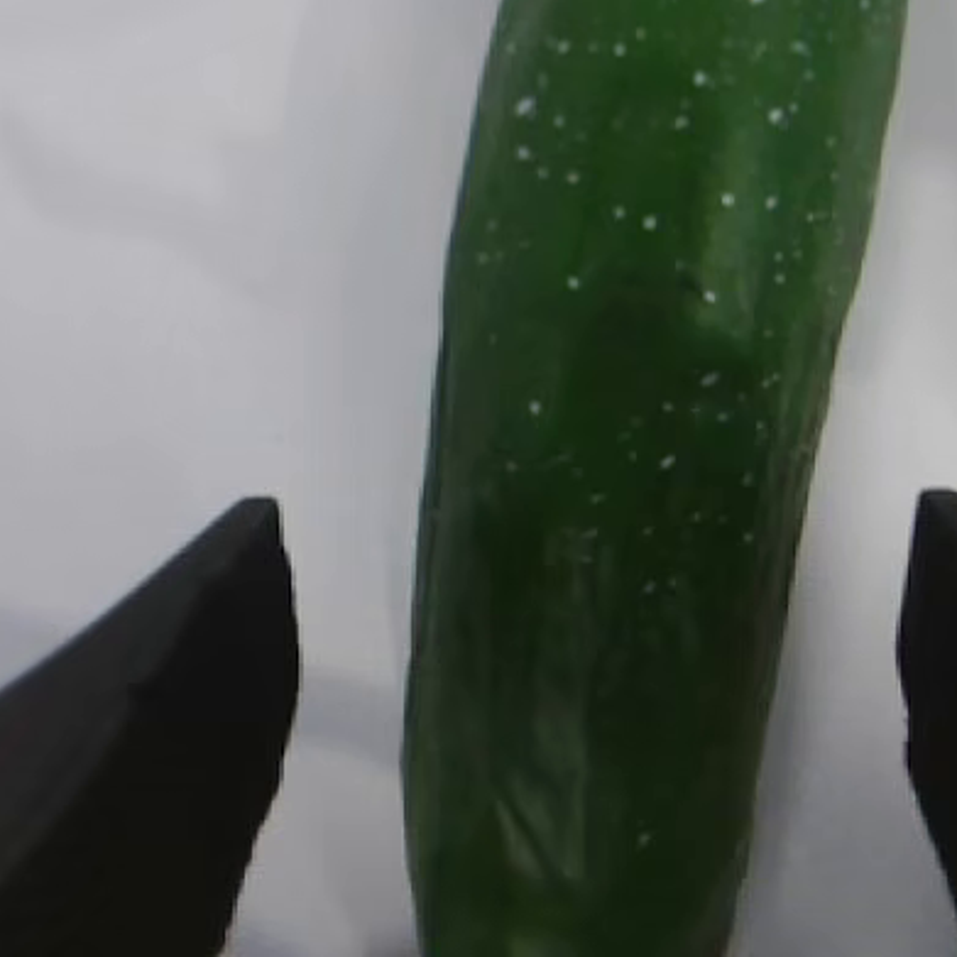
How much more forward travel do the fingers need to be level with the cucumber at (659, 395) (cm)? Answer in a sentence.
For the fingertips to be even with the cucumber at (659, 395), the arm must advance 0.6 centimeters.
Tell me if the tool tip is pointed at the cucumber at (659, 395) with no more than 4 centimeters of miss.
yes
